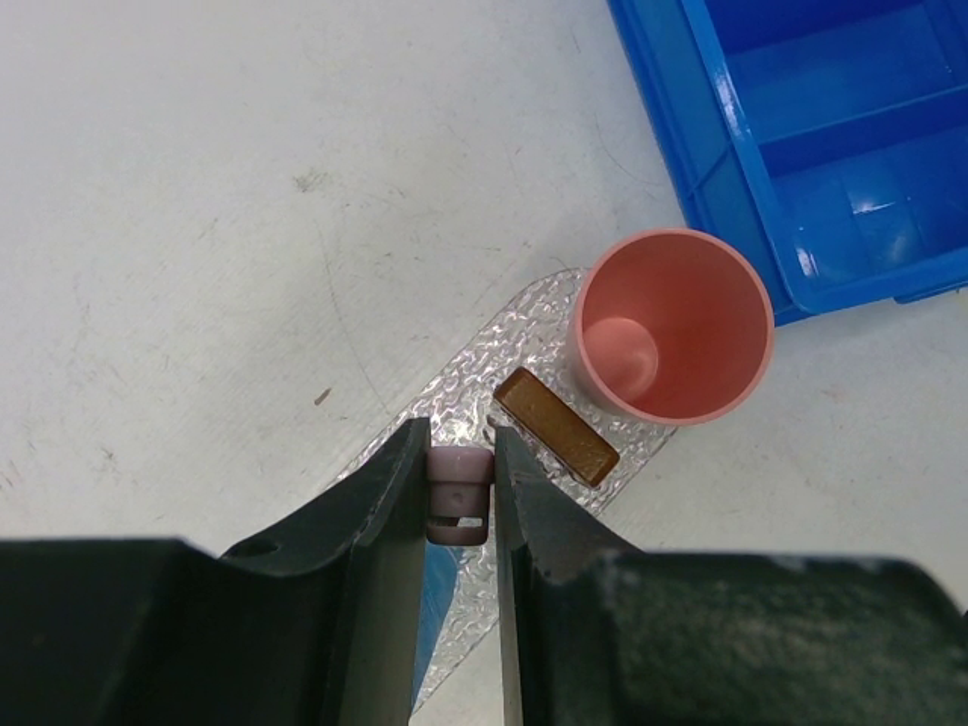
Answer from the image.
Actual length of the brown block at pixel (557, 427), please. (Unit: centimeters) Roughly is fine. 6cm
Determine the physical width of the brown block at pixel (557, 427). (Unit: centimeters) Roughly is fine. 2cm
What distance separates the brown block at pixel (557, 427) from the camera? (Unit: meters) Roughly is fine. 0.25m
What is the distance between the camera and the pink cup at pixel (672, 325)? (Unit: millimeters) 309mm
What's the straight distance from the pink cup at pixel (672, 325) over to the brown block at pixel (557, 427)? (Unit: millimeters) 100mm
